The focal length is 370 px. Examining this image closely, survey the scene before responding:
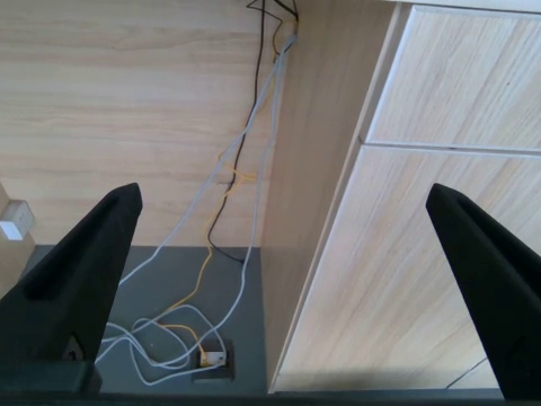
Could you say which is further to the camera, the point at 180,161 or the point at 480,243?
the point at 180,161

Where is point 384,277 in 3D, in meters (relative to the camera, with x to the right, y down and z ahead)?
(0.156, 0.104, 0.527)

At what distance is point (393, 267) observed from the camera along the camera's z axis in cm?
50.9

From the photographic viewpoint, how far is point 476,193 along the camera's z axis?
0.413 m

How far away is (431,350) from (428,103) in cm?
54.2

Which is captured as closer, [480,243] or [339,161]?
[480,243]

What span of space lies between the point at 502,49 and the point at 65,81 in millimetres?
795

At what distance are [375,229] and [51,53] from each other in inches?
28.23

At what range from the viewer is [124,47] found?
0.762m

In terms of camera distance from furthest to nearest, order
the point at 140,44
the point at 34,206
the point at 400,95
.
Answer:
the point at 34,206 > the point at 140,44 > the point at 400,95

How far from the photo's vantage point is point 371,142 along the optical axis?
355mm

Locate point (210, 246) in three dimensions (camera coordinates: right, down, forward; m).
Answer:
(-0.185, 0.140, 1.183)

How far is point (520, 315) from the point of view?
87 mm

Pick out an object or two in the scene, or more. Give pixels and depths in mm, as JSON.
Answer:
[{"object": "cabinet", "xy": [508, 186], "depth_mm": 409}]

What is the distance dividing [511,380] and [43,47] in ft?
2.945

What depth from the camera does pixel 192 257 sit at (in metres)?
1.148

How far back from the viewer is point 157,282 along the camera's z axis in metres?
1.089

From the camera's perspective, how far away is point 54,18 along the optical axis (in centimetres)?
71.8
